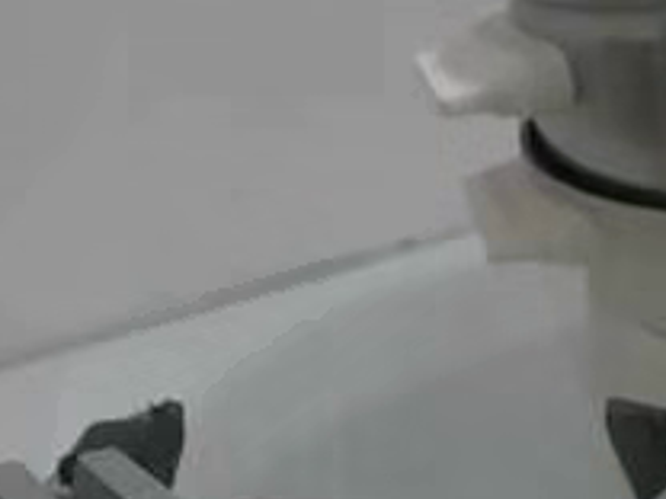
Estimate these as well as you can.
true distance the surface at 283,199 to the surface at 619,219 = 40.3 centimetres
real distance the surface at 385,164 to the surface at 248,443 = 23.5 centimetres
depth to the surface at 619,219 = 33.7 centimetres
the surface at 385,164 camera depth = 71.4 centimetres
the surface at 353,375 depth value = 59.3 centimetres
